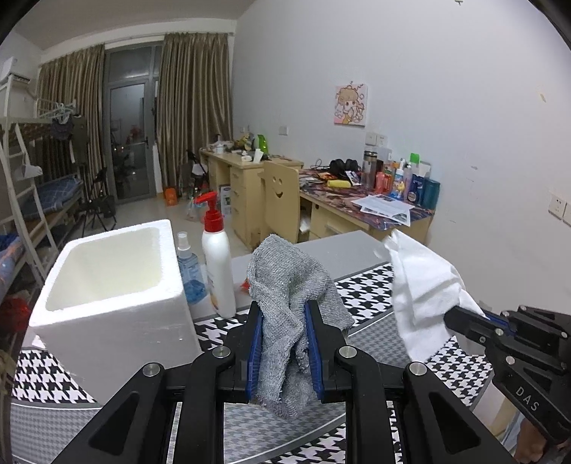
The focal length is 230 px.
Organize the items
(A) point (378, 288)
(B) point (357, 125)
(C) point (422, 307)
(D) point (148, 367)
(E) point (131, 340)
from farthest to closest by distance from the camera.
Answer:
1. (B) point (357, 125)
2. (A) point (378, 288)
3. (E) point (131, 340)
4. (C) point (422, 307)
5. (D) point (148, 367)

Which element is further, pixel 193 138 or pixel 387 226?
pixel 193 138

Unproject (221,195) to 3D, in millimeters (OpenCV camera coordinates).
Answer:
(-713, -418, 2524)

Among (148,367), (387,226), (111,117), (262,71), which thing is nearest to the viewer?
(148,367)

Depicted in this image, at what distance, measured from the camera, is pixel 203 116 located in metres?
3.208

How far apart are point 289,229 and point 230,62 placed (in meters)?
3.456

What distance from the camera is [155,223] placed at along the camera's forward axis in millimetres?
297

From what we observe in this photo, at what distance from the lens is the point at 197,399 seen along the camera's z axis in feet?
0.171

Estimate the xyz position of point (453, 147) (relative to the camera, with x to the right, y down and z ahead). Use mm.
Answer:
(834, -439, 884)

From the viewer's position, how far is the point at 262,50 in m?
2.215

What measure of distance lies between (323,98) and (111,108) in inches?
127.83

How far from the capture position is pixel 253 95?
2634 mm

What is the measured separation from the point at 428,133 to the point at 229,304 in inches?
48.85

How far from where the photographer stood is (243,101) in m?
2.918

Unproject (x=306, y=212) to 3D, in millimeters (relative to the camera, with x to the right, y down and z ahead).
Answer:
(110, -100, 1209)

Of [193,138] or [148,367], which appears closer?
[148,367]

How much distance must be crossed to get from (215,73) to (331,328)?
13.278 ft

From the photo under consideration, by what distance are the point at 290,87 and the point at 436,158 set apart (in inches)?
61.90

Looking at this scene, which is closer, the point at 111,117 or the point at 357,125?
the point at 357,125

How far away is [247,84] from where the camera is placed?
273.4cm

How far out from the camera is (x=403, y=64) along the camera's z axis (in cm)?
96.1

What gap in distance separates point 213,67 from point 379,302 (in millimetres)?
3972

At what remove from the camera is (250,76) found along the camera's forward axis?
2609 mm
